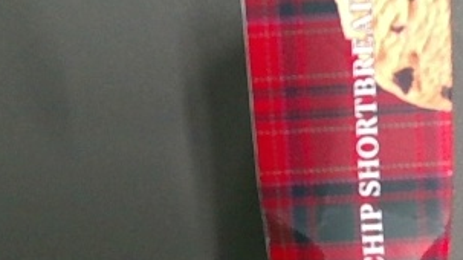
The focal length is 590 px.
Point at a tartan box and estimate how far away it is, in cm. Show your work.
Pixel: (356, 228)
Edge pixels: (268, 246), (449, 234)
Span in the image = √((449 - 268)² + (246 - 234)²) = 181 px
Real span ≈ 3.8 cm
Distance = focal length · real span / span in the image = 590 · 3.8 / 181 = 12.4 cm
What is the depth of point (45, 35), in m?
0.199
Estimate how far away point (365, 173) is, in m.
0.117
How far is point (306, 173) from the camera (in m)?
0.118
